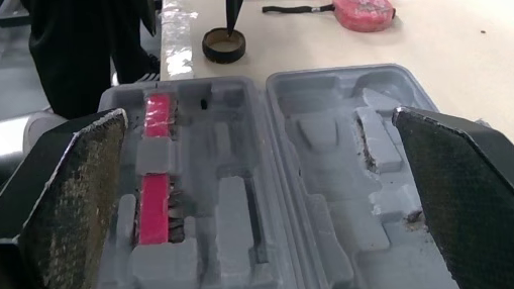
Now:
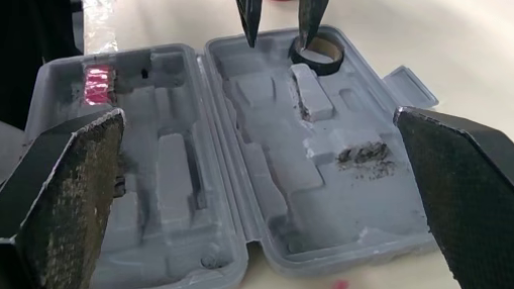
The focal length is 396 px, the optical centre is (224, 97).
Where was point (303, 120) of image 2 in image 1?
[368, 170]
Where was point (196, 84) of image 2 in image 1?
[258, 122]
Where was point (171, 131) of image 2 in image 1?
[231, 172]
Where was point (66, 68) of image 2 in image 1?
[127, 94]
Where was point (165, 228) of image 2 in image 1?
[224, 282]
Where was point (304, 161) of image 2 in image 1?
[369, 217]
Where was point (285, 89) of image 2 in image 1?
[348, 133]
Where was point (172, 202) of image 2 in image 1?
[232, 253]
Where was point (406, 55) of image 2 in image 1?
[479, 100]
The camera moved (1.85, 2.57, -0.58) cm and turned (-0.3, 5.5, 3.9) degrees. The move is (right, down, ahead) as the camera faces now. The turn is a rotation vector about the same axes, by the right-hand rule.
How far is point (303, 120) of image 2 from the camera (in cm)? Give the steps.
Match in image 1: (368, 170)
Lens distortion: small
With the camera's turn undone = (368, 170) rotated by (0.3, -5.5, -3.9) degrees = (331, 157)
Shift in y = 157 - 120 = 37 px
Pixels from centre = 157 - 97 = 60 px
Depth = (focal length · move down - pixels from centre · move ahead) / shift = (396 · 2.57 - 60 · (-0.58)) / 37 = (1017.72 - (-34.8)) / 37 = 1052.52 / 37 = 28.4 cm
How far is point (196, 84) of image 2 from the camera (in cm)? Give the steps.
Match in image 1: (258, 122)
Lens distortion: small
With the camera's turn undone = (258, 122) rotated by (0.3, -5.5, -3.9) degrees = (221, 119)
Shift in y = 119 - 84 = 35 px
Pixels from centre = 119 - 97 = 22 px
Depth = (focal length · move down - pixels from centre · move ahead) / shift = (396 · 2.57 - 22 · (-0.58)) / 35 = (1017.72 - (-12.76)) / 35 = 1030.48 / 35 = 29.4 cm
